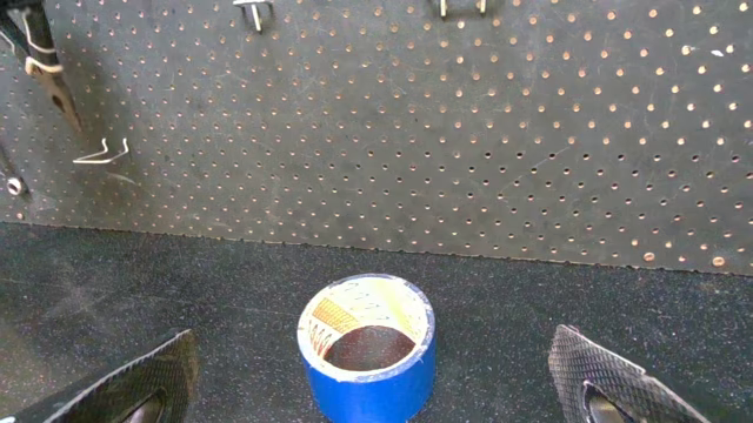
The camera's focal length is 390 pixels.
**Question:** How far do I need to slide sideways to line up with the tape roll at (366, 394)?
**Answer:** 0.6 centimeters to the left.

**Question:** What vertical correction in the tool frame aligns the tool tip with the tape roll at (366, 394)?
**Answer:** 11.2 centimeters down.

**Question:** From where this photo was taken, how far away is the tape roll at (366, 394)?
**Answer:** 21.0 centimeters.

